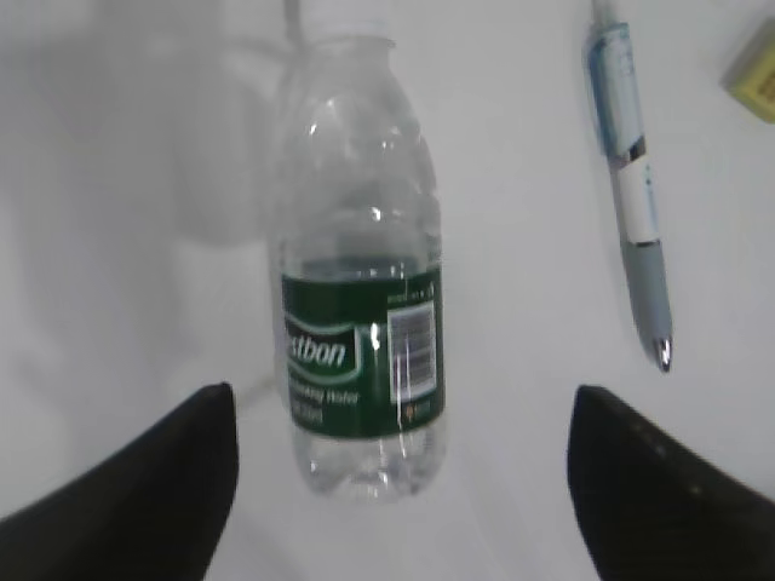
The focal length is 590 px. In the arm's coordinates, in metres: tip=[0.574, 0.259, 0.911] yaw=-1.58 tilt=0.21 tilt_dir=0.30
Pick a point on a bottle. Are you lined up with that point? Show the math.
Bottle: pixel (356, 224)
Where the gripper would land: (410, 325)
Gap right in the picture ~ -0.018 m
Gap up in the picture ~ 0.033 m
Picture right, in the arm's axes = (cos(yaw), sin(yaw)) = (cos(-1.58), sin(-1.58)) = (-0.009, -1.000)
Picture up, in the arm's axes = (-sin(yaw), cos(yaw)) = (1.000, -0.009)
Move = gap right * picture right + gap up * picture up = -0.018 * (-0.009, -1.000) + 0.033 * (1.000, -0.009) = (0.033, 0.018) m
Goal = tip + move = (0.574, 0.259) + (0.033, 0.018) = (0.607, 0.277) m
Distance to move = sqrt(0.033**2 + 0.018**2) = 0.038 m
Lined up (within 0.02 m)? 0.038 >= 0.02, so no
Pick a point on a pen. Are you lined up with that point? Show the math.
Pen: pixel (612, 65)
Where the gripper would land: (410, 325)
Gap right in the picture ~ 0.071 m
Gap up in the picture ~ 0.089 m
Picture right, in the arm's axes = (cos(yaw), sin(yaw)) = (cos(-1.58), sin(-1.58)) = (-0.009, -1.000)
Picture up, in the arm's axes = (-sin(yaw), cos(yaw)) = (1.000, -0.009)
Move = gap right * picture right + gap up * picture up = 0.071 * (-0.009, -1.000) + 0.089 * (1.000, -0.009) = (0.088, -0.072) m
Goal = tip + move = (0.574, 0.259) + (0.088, -0.072) = (0.662, 0.187) m
Distance to move = sqrt(0.088**2 + (-0.072)**2) = 0.114 m
Lined up (within 0.02 m)? 0.114 >= 0.02, so no
